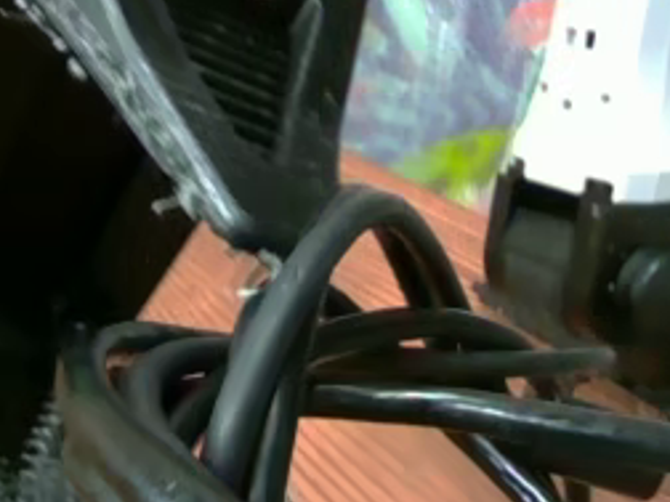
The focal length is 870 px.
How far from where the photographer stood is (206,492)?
7.0 cm

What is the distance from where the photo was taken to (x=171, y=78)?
0.110 metres

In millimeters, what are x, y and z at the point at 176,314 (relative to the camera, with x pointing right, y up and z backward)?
(-155, -62, -826)

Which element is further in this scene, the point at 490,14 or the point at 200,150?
the point at 490,14

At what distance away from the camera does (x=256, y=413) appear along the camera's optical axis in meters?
0.081

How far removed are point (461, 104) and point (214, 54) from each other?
100.1cm

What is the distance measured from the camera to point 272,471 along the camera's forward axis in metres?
0.081

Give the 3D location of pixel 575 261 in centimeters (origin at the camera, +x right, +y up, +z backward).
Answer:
(10.3, -0.4, -39.1)

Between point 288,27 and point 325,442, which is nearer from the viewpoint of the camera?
point 288,27

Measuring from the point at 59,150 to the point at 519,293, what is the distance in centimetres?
29.1

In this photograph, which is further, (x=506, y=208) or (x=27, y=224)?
(x=506, y=208)

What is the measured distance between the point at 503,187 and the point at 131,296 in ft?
0.852

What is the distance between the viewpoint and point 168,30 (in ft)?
0.383

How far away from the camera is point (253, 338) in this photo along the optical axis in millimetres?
85

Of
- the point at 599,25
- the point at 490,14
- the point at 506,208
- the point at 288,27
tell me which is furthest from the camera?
the point at 490,14

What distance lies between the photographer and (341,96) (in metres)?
0.137

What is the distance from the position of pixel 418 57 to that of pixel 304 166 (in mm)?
958

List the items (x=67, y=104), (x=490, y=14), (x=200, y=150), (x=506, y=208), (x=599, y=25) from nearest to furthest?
(x=200, y=150) < (x=67, y=104) < (x=599, y=25) < (x=506, y=208) < (x=490, y=14)

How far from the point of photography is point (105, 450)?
7.4 cm

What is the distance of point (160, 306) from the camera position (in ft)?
2.778

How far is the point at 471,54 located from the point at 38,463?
99.5cm

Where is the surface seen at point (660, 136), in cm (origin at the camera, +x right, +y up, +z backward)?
(13.7, 4.9, -38.4)

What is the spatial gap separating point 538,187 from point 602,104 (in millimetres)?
48
